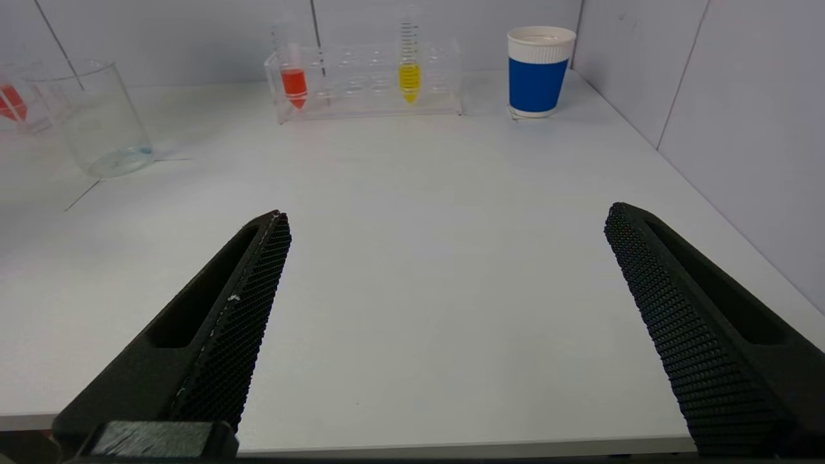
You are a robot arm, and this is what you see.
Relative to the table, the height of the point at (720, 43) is 115 millimeters.
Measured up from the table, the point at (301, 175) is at 0 millimeters.
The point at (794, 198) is 48 millimeters above the table.
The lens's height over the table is 216 millimeters.
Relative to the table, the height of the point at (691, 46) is 103 millimeters.
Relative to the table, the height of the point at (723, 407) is 142 millimeters.
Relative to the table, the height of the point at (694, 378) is 139 millimeters.
